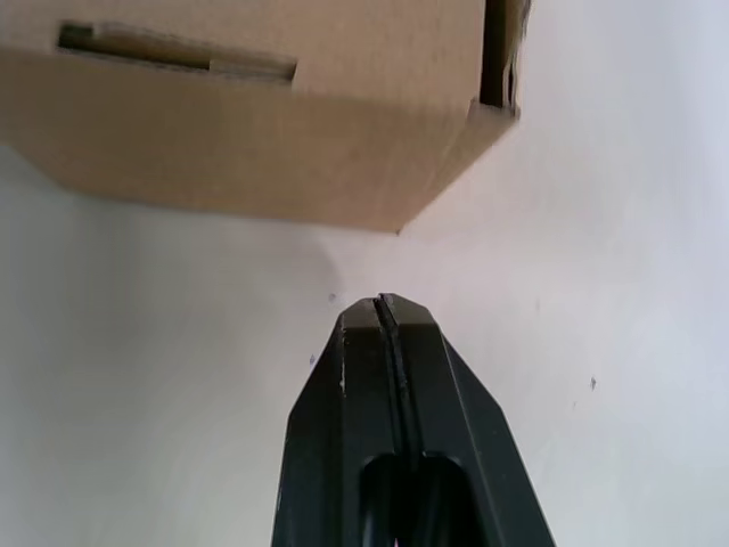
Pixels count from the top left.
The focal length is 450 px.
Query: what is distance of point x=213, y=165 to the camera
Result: about 0.090m
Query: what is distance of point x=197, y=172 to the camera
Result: about 0.094m
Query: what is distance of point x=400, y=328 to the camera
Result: about 0.071m
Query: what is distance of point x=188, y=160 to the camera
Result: about 0.089m
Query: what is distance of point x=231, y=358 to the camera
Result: about 0.105m
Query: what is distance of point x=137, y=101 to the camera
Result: about 0.073m
